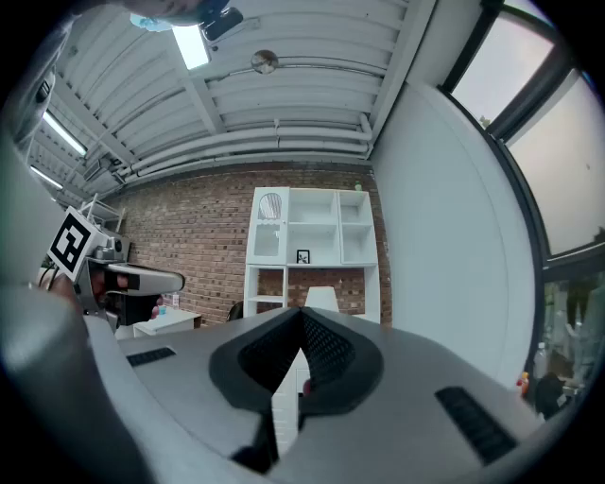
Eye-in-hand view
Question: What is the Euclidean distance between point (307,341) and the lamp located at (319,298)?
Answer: ~0.73m

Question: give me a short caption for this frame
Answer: Gripper view of a workshop with white shelving

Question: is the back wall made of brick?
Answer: Yes, the back wall is brick.

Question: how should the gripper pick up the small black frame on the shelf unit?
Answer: Pinch it gently by its side edges and lift it straight up before pulling it clear of the shelf.

